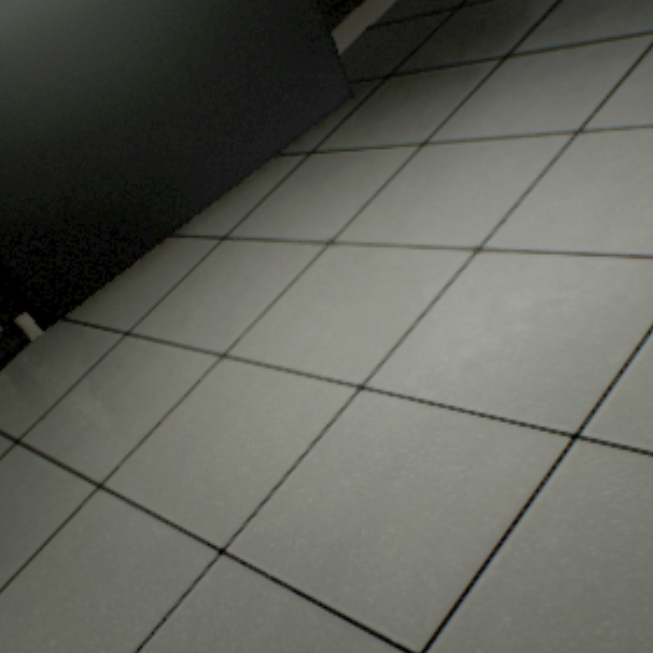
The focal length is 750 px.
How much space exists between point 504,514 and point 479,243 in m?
0.87

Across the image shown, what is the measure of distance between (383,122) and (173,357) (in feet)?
3.99

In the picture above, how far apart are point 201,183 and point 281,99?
1.37 ft

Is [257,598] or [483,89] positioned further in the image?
[483,89]

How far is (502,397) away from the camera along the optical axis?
154cm

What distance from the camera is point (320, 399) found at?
1754 mm

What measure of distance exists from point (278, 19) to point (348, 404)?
1.67 metres

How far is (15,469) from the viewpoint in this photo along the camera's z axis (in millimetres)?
2036

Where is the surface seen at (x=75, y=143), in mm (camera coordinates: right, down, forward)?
(-840, -587, 2523)

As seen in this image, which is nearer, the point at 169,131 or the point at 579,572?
the point at 579,572

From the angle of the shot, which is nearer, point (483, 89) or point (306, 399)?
point (306, 399)

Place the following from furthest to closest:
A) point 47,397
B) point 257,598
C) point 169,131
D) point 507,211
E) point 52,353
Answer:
1. point 169,131
2. point 52,353
3. point 47,397
4. point 507,211
5. point 257,598

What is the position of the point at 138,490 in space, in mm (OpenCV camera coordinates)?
(-461, 404, 1742)

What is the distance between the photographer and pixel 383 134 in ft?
9.11

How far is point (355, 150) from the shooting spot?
109 inches

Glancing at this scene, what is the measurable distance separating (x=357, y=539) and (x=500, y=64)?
196 centimetres

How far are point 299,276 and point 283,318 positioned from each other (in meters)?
0.19

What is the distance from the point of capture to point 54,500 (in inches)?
72.6

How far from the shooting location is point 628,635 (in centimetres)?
107

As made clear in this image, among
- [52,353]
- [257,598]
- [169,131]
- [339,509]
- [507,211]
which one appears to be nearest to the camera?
[257,598]

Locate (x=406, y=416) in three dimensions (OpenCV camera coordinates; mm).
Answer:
(162, 199, 1602)

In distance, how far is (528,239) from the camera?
1.94 metres

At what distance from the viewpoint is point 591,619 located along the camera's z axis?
110 centimetres
